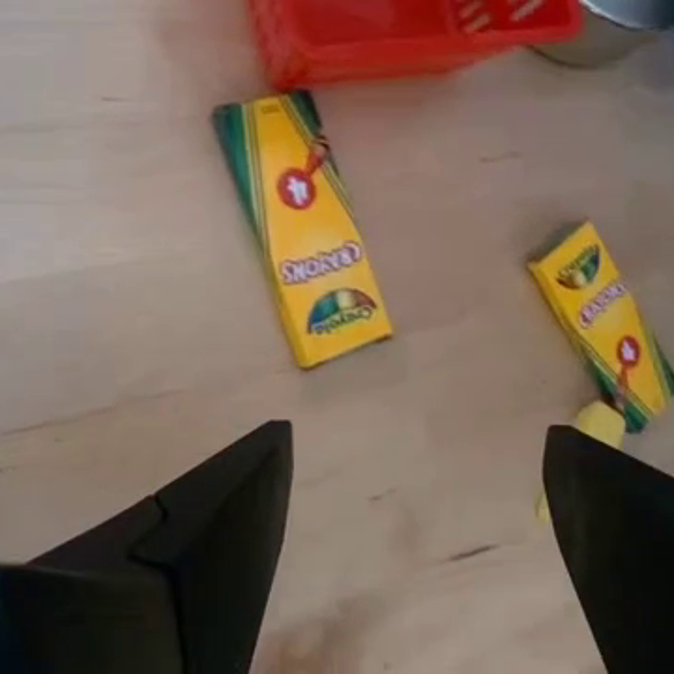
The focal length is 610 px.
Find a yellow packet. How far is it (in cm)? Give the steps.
Location: (575, 272)
Edge pixels: (557, 239), (655, 416)
Apparent size = √((655 - 557)² + (416 - 239)²) = 202 px
Physical size ≈ 9.8 cm
Depth = focal length × physical size / apparent size = 610 × 9.8 / 202 = 29.6 cm
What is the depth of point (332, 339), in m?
0.23
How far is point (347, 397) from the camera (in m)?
0.24
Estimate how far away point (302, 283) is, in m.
0.22
